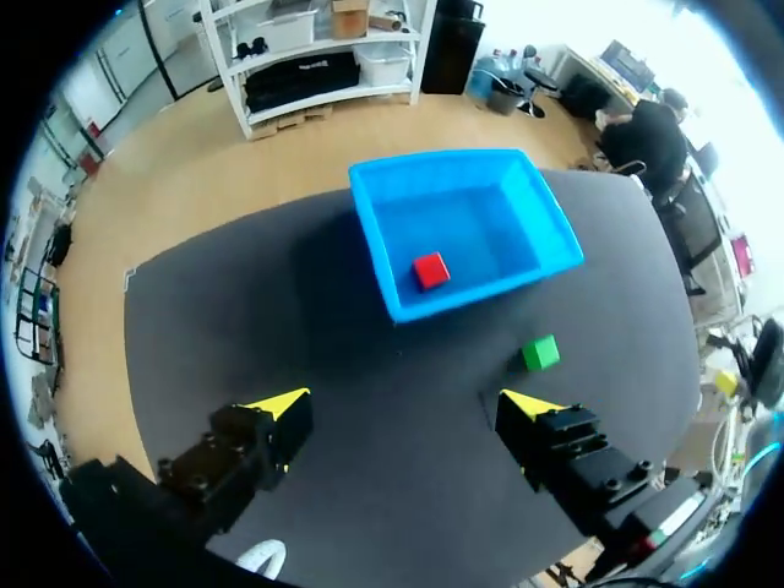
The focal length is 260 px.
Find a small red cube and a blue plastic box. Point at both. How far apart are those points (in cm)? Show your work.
Small red cube: at (431, 270), depth ≈ 25.2 cm
Blue plastic box: at (480, 207), depth ≈ 31.6 cm
Offset in the image plane ≈ 11.9 cm
Depth offset = 31.6 − 25.2 = 6.4 cm
Total distance = √(offset in the image plane² + depth offset²) = √(11.9² + 6.4²) = 13.5 cm
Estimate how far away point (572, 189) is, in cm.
36.1
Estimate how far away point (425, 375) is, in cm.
26.1
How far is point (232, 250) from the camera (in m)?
0.275
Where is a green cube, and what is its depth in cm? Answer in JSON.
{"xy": [540, 354], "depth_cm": 24.7}
